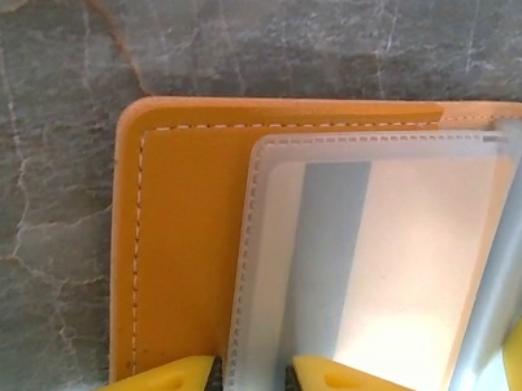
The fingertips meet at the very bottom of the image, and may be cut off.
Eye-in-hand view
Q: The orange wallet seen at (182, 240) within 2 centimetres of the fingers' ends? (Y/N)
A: N
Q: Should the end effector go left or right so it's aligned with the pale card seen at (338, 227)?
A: The lateral correction needed for the pale card seen at (338, 227) is to the right.
